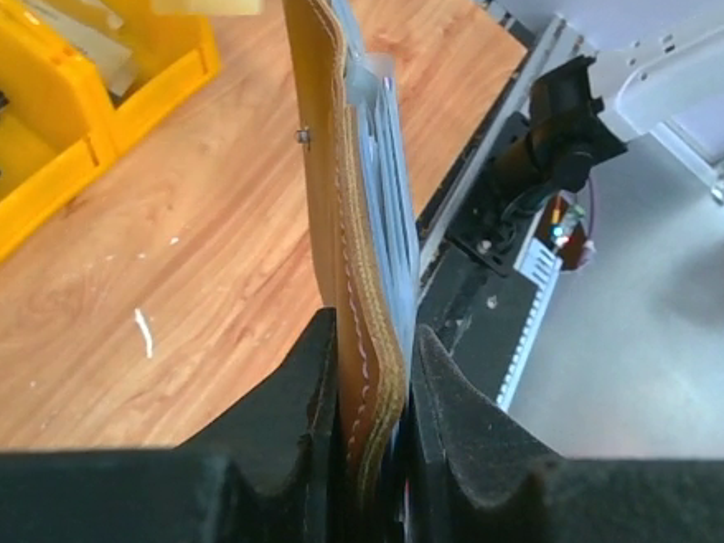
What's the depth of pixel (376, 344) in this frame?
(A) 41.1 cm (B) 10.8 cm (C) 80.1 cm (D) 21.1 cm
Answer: (B)
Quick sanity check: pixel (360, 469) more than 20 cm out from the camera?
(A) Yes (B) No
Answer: (B)
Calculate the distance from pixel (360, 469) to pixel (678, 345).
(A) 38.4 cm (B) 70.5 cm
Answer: (B)
